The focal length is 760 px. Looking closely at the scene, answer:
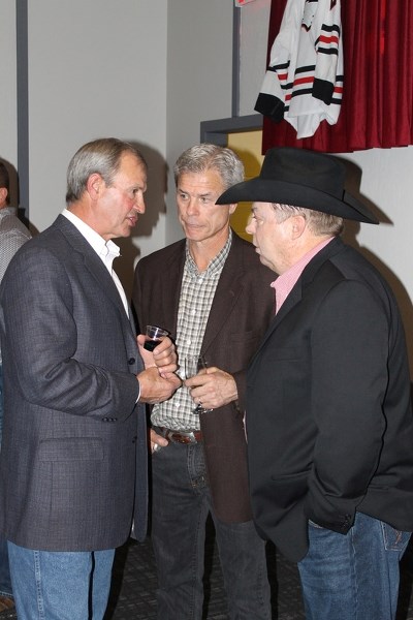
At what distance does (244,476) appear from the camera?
7.59 ft

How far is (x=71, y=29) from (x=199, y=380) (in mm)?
3638

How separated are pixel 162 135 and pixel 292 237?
3868mm

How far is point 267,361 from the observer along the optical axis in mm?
1755

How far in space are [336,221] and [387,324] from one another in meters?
0.30

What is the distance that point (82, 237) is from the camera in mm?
1966

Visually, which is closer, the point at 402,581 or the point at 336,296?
the point at 336,296

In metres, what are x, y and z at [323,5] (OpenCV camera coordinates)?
(0.55, -1.44, 3.58)

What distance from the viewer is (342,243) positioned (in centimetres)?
180

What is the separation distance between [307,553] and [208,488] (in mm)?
608

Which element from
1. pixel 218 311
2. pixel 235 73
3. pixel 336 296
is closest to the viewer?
pixel 336 296

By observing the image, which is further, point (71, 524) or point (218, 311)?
point (218, 311)

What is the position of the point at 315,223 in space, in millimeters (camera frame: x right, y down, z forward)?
(257, -203, 1792)

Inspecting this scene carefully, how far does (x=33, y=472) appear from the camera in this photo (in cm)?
183

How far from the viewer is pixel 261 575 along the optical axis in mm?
2318

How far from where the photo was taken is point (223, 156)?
7.75 ft

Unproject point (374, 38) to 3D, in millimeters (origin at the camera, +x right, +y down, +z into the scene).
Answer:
(770, -1243, 3482)

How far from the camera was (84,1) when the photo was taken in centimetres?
502

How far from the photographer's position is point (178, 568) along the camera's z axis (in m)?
2.47

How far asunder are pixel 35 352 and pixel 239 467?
819mm

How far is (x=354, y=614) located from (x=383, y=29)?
8.77 feet

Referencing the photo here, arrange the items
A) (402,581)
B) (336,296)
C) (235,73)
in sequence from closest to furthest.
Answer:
1. (336,296)
2. (402,581)
3. (235,73)

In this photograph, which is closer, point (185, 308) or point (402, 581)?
point (185, 308)
